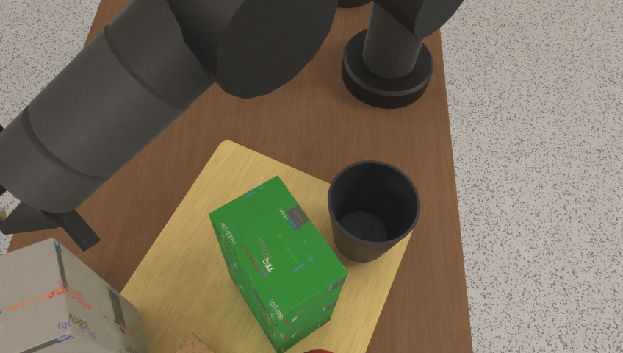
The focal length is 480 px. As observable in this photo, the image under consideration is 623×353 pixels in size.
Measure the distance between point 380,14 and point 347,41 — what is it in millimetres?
150

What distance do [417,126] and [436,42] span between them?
154 mm

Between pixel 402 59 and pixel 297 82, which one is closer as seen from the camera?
pixel 402 59

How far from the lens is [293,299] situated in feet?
1.117

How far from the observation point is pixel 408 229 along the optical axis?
453 millimetres

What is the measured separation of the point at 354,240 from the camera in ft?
1.468

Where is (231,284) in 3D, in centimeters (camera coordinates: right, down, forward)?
(-8.6, 11.6, 51.4)

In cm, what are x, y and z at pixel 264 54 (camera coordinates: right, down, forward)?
(-2.8, -7.3, 28.4)

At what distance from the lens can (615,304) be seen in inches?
51.88

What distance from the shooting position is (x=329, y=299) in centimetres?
39.7

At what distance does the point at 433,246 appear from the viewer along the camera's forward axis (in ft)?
1.789

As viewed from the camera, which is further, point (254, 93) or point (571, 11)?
point (571, 11)

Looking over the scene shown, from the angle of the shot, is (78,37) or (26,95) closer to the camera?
(26,95)

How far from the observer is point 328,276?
349 mm

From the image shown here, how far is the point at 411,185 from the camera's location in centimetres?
47.6

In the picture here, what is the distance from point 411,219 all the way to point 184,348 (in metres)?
0.246

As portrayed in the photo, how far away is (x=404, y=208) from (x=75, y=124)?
32.3cm
